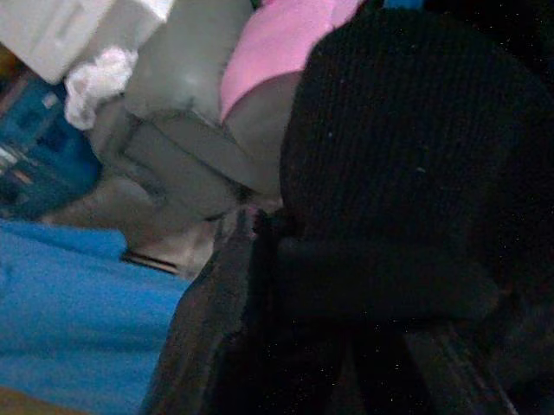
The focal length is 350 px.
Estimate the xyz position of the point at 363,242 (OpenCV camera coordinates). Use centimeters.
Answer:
(1.5, 0.6, 6.2)

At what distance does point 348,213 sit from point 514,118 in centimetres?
3.7

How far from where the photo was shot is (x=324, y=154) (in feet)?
0.225

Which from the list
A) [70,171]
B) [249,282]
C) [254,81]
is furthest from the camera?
[70,171]

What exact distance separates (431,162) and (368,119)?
1.4 centimetres

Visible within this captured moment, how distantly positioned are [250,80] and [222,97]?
0.296ft

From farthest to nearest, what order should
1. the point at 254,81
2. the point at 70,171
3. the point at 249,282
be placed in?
1. the point at 70,171
2. the point at 254,81
3. the point at 249,282

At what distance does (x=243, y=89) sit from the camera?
2.346 ft

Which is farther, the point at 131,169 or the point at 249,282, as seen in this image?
the point at 131,169

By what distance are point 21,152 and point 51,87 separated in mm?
200

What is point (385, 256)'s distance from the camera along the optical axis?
0.061 metres

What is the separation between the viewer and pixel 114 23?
0.832 m

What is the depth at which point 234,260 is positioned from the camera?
2.58 inches

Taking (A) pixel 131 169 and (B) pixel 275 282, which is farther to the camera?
(A) pixel 131 169

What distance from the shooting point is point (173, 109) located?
76.5 centimetres

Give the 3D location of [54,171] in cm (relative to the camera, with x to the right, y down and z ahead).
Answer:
(-60.4, -9.3, 93.4)

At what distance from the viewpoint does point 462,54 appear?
0.063 metres

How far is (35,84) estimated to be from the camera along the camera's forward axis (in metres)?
0.924

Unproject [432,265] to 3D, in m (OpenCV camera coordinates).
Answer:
(0.027, 0.011, 0.062)

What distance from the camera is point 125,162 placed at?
95.8 cm

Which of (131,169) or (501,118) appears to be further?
(131,169)

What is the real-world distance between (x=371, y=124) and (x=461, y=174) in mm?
19

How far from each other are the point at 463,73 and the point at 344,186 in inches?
1.19
